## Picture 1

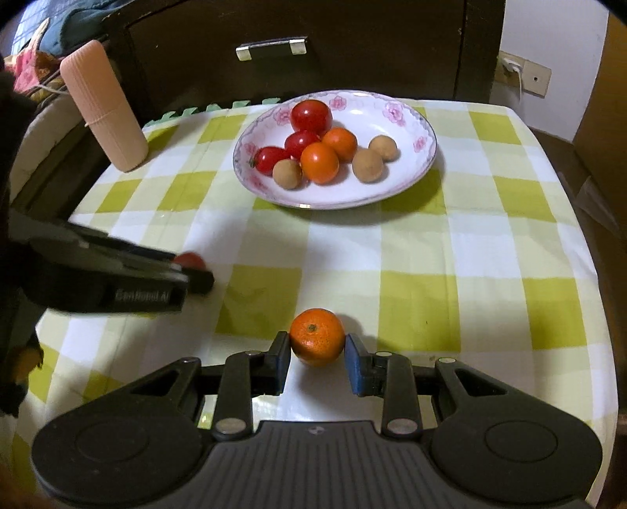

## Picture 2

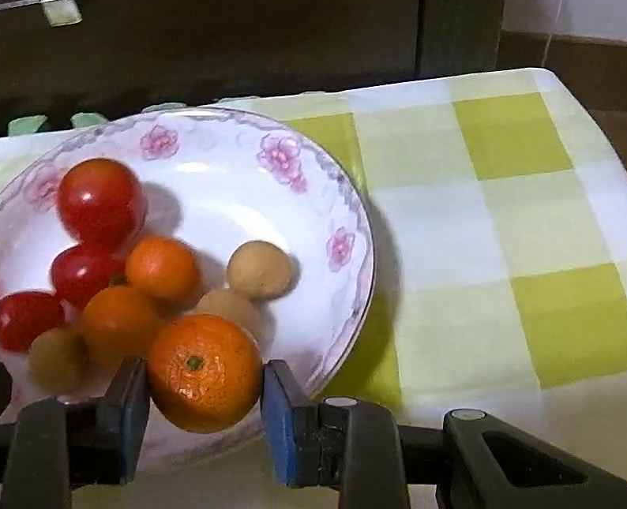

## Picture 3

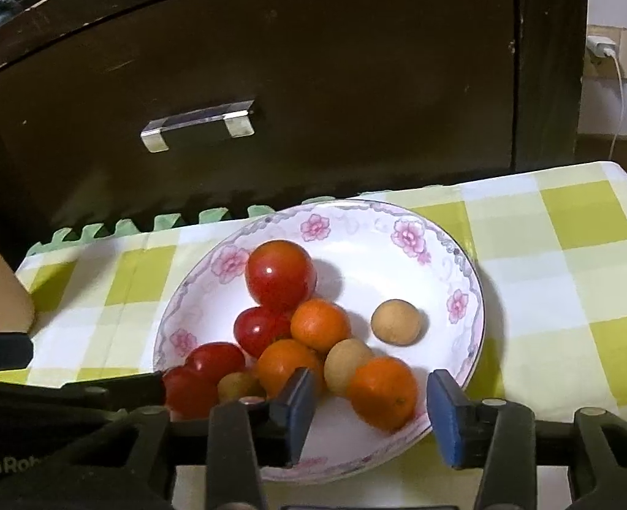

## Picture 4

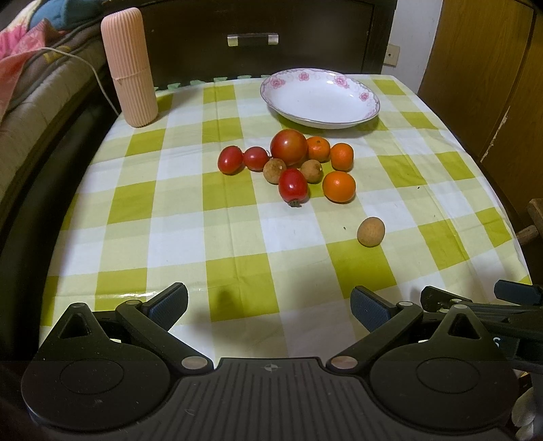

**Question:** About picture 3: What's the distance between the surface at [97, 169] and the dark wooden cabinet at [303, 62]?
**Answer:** 21.1 cm

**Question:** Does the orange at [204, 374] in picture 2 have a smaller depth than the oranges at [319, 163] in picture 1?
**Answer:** yes

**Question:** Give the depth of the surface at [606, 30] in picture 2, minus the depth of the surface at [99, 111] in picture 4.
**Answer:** 37.0 cm

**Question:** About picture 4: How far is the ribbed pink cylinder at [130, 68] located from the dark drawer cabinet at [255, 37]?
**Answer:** 22.5 cm

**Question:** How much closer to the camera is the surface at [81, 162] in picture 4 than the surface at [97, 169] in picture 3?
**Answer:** 8.7 cm

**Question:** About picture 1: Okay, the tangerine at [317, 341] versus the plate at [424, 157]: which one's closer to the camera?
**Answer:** the tangerine

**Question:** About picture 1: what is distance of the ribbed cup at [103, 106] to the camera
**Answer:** 22.8 cm

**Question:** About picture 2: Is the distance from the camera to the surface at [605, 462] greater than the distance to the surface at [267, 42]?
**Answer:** no

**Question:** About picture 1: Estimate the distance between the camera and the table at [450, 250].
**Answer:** 20.4 cm

